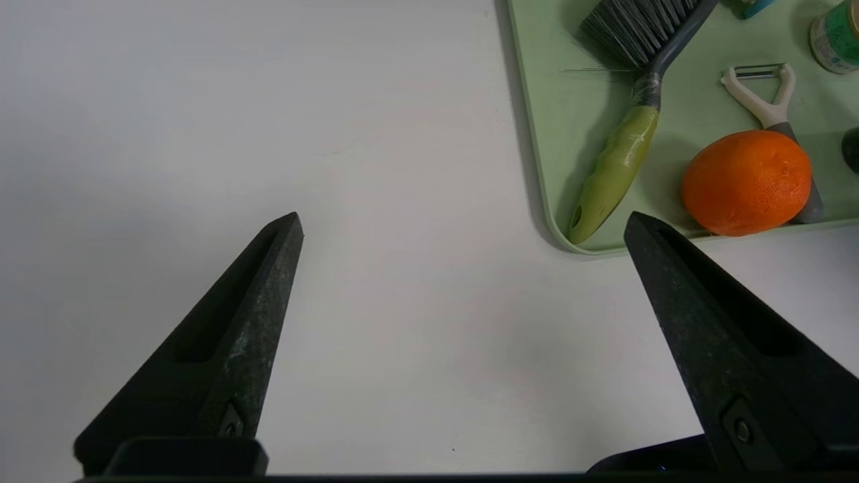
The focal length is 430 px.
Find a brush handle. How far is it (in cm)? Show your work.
Location: (627, 145)
Opposite edges: (576, 244), (648, 106)
Apparent size = √((648 - 576)² + (244 - 106)²) = 156 px
Real size ≈ 11.7 cm
Depth = focal length × real size / apparent size = 430 × 11.7 / 156 = 32.2 cm
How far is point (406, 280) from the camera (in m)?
0.30
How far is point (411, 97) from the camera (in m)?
0.32
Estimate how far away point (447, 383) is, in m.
0.29
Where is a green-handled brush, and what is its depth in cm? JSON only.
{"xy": [642, 29], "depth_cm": 32.4}
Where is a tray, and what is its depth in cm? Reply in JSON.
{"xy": [577, 101], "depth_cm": 34.3}
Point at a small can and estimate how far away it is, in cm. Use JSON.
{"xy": [833, 37], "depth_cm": 38.3}
